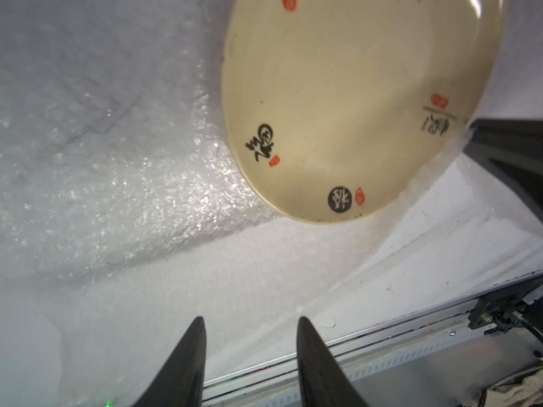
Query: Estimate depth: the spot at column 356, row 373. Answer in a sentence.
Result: I'd estimate 34.9 centimeters.
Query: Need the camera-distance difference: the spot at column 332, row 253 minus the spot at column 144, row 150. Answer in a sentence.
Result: I'd say 8.3 centimeters.
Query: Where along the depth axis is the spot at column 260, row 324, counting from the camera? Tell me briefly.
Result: 22.6 centimeters from the camera.
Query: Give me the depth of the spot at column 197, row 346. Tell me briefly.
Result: 7.8 centimeters, roughly.
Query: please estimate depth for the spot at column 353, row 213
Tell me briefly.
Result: About 15.5 centimeters.
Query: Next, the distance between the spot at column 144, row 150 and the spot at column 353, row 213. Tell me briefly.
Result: ~13.3 centimeters
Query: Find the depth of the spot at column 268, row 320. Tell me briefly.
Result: Close to 22.6 centimeters.
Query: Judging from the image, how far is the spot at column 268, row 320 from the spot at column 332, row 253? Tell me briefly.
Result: Roughly 9.0 centimeters in a straight line.
